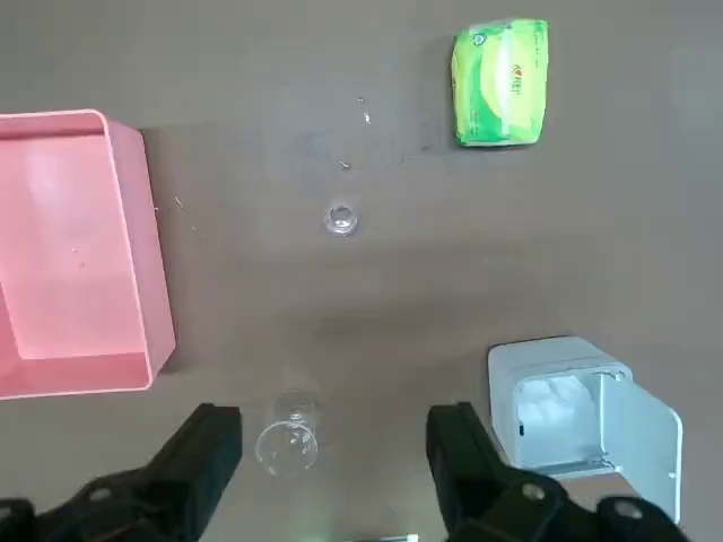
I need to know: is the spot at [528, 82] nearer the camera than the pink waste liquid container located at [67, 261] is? Yep.
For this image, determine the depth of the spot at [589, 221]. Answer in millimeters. 598
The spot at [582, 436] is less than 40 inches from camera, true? Yep.
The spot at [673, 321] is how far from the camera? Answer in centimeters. 63.5
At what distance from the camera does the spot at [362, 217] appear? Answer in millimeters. 587
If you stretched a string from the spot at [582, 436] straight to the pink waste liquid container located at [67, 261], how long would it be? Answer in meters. 0.746
